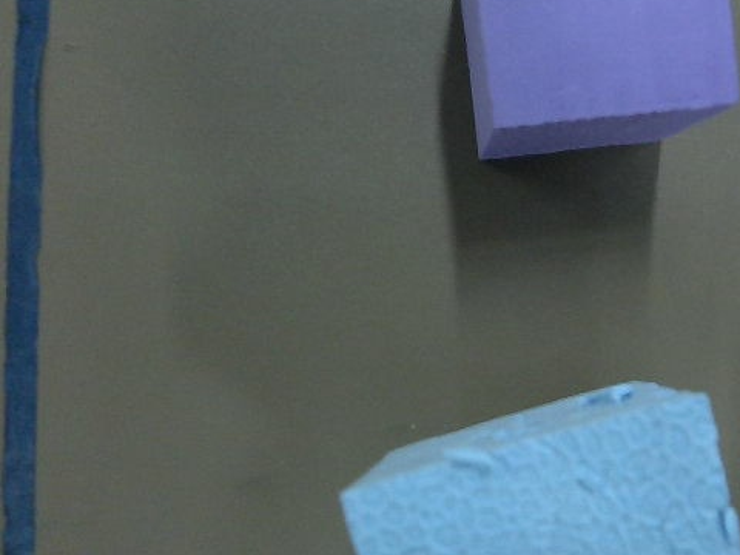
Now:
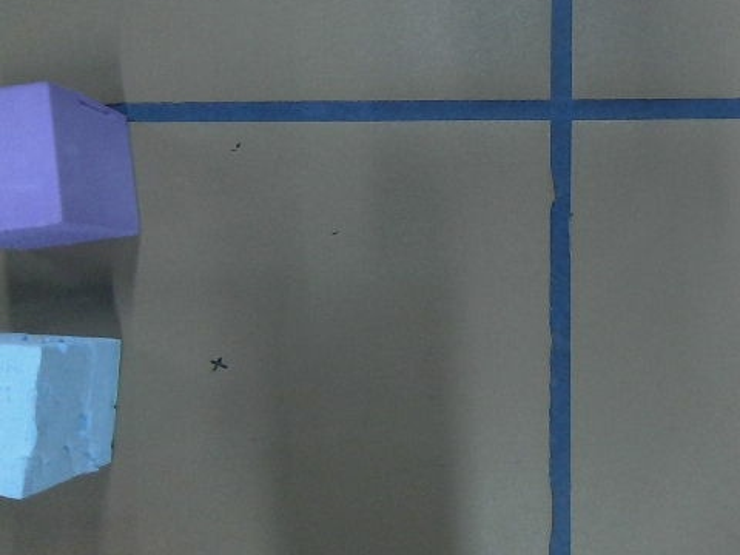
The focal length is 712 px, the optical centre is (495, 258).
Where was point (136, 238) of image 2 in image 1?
[657, 145]
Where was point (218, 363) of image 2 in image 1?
out of view
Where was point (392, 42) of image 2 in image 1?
out of view
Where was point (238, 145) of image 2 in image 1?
out of view
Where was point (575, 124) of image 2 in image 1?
out of view
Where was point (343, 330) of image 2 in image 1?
out of view
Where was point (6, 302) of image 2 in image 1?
[453, 243]
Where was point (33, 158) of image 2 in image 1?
out of view
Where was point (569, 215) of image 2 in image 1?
out of view
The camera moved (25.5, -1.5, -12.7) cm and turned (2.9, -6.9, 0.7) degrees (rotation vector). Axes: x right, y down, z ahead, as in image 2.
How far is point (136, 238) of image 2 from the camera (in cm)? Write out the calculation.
Match in image 1: (657, 145)
Lens distortion: small
Without the rotation = (657, 145) rotated by (-2.9, 6.9, -0.7) degrees = (747, 176)
Shift in x = 747 - 136 = 611 px
Pixels from centre = 747 - 495 = 252 px
Depth = (focal length * move right - pixels from centre * move ahead) / shift = (712 * 25.5 - 252 * (-12.7)) / 611 = (18156 - (-3200.4)) / 611 = 21356.4 / 611 = 35.0 cm
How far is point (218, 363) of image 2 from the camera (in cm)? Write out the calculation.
Match in image 1: out of view, so can't triangulate
Depth ≈ 34.6 cm
